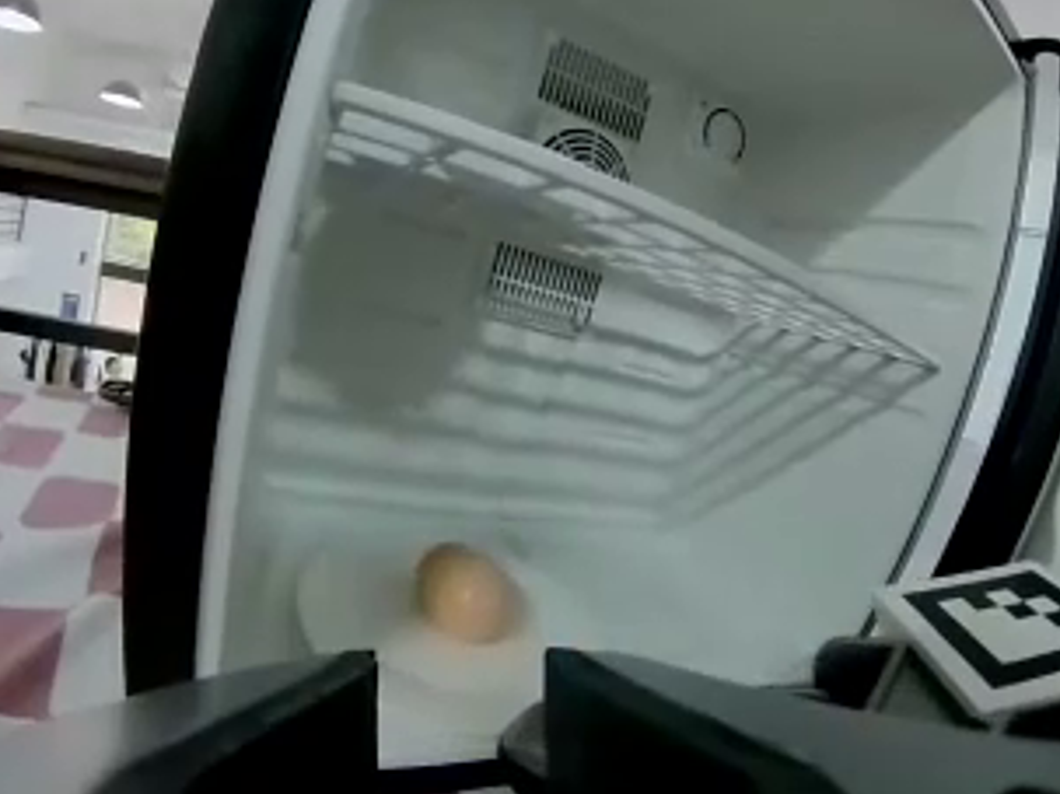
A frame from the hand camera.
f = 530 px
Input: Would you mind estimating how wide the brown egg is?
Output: ~0.046 meters
